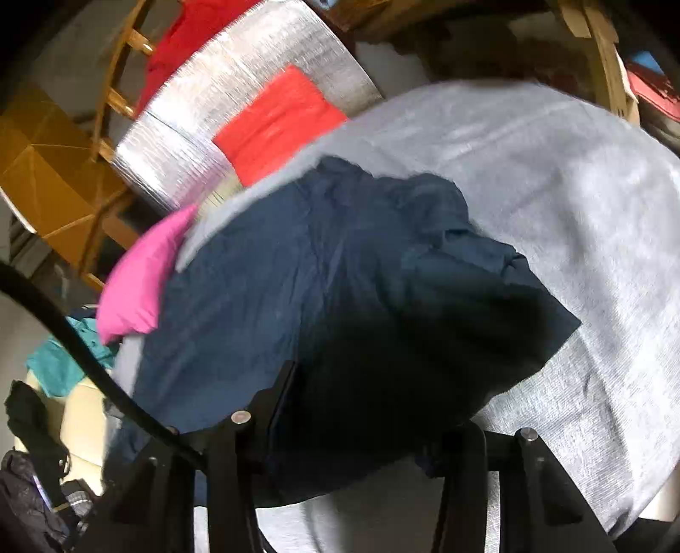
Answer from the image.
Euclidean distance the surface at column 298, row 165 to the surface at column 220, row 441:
0.594 m
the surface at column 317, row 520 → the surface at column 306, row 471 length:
0.065 m
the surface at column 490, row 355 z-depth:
0.084 m
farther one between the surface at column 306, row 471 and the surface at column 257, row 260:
the surface at column 257, row 260
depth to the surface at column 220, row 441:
0.063 m
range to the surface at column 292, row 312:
0.148 m
